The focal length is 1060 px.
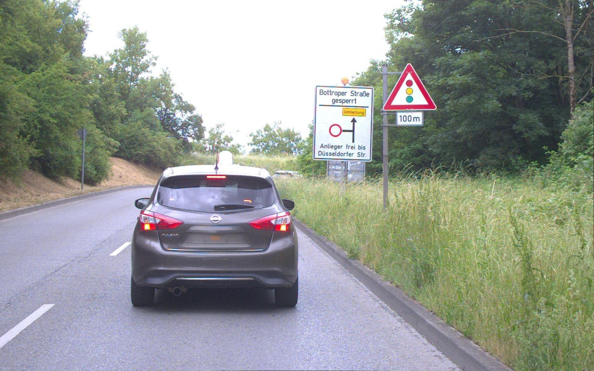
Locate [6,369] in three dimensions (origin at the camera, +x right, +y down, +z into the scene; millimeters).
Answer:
(-2156, 1394, 7912)

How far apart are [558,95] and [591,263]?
105 ft

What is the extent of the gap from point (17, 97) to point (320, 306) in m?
23.7

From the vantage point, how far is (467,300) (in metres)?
9.34

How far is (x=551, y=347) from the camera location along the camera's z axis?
702 centimetres

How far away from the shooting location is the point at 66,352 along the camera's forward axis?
859 centimetres

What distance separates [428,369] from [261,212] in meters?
3.34

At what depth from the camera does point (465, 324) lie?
29.8ft

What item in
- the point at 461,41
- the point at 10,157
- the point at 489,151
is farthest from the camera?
the point at 489,151

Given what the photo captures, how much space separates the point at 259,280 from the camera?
35.1 ft

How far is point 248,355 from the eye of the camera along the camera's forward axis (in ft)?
28.1

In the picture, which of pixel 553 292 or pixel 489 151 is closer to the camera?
pixel 553 292

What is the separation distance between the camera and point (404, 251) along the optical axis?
13.1 meters

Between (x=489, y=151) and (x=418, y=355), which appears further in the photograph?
(x=489, y=151)

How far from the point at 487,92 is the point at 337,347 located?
1043 inches

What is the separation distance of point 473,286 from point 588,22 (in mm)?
31049

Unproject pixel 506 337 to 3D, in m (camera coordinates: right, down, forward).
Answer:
(1.55, 1.14, 7.79)

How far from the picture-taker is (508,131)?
42085 millimetres

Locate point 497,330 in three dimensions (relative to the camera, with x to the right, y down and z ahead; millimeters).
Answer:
(1524, 1113, 7954)

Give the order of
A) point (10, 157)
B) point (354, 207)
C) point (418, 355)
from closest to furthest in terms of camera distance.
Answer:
1. point (418, 355)
2. point (354, 207)
3. point (10, 157)

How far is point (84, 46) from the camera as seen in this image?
44.1m

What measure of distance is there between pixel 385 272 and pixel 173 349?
5427 millimetres

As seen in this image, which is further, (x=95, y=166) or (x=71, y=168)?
(x=95, y=166)
